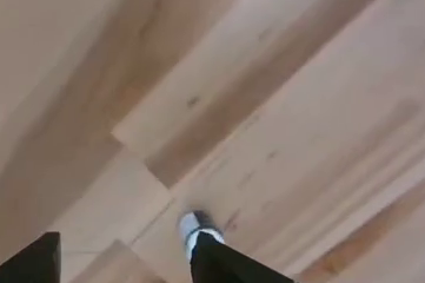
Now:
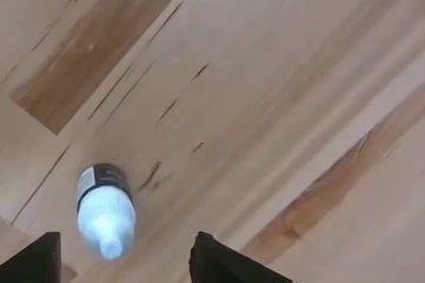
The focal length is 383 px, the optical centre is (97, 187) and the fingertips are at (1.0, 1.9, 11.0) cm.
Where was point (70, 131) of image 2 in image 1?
[178, 188]
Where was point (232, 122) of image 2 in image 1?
[292, 189]
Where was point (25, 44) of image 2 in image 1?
[155, 130]
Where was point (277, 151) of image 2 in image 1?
[323, 210]
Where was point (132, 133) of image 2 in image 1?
[221, 192]
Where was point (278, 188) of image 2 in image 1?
[323, 236]
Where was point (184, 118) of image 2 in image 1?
[257, 185]
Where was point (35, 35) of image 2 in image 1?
[163, 126]
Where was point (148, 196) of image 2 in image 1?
[230, 234]
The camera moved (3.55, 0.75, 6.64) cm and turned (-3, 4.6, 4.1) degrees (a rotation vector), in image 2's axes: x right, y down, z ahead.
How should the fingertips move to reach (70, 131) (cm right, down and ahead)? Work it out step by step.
Match in image 1: (178, 188)
Lens distortion: small
Corrected for the turn = (178, 188) rotated by (3, -4.6, -4.1) degrees = (146, 163)
Parallax in x = 146 − 70 = 76 px
Pixels from centre = 146 − 97 = 49 px
Depth = (focal length × move right − pixels from centre × move ahead) ÷ parallax = (383 × 3.55 − 49 × 6.64) ÷ 76 = (1359.65 − 325.36) ÷ 76 = 1034.29 ÷ 76 = 13.6 cm
Right of the camera = (x − centre x) × depth ÷ focal length = (70 − 97) × 13.6 ÷ 383 = -1.0 cm
Down from the camera = (y − centre y) × depth ÷ focal length = (131 − 187) × 13.6 ÷ 383 = -2.0 cm
From the fingertips = (right, down, depth) − fingertips = (-1.0, -2.0, 13.6) − (1.0, 1.9, 11.0) = (-2.0, -3.9, 2.6) cm
Between the fingers? no
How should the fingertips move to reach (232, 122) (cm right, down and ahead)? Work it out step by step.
Match in image 1: (292, 189)
Lens distortion: small
Corrected for the turn = (292, 189) rotated by (3, -4.6, -4.1) degrees = (254, 157)
Parallax in y = 157 − 122 = 35 px
Pixels from centre = 157 − 187 = -30 px
Depth = (focal length × move down − pixels from centre × move ahead) ÷ parallax = (383 × 0.75 − (-30) × 6.64) ÷ 35 = (287.25 − (-199.2)) ÷ 35 = 486.45 ÷ 35 = 13.9 cm
Right of the camera = (x − centre x) × depth ÷ focal length = (232 − 97) × 13.9 ÷ 383 = 4.9 cm
Down from the camera = (y − centre y) × depth ÷ focal length = (122 − 187) × 13.9 ÷ 383 = -2.4 cm
From the fingertips = (right, down, depth) − fingertips = (4.9, -2.4, 13.9) − (1.0, 1.9, 11.0) = (3.9, -4.3, 2.9) cm
Between the fingers? no
